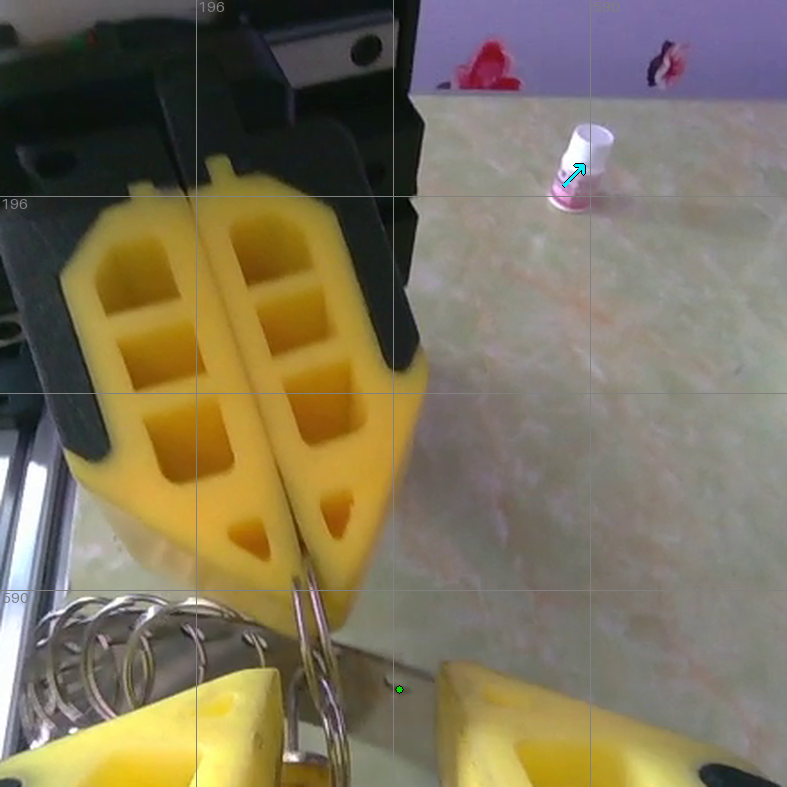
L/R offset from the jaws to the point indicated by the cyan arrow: Right: 6.0 inches
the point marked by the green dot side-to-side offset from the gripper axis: Right: 0.7 inches
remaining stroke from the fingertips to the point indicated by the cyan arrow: 16.2 inches
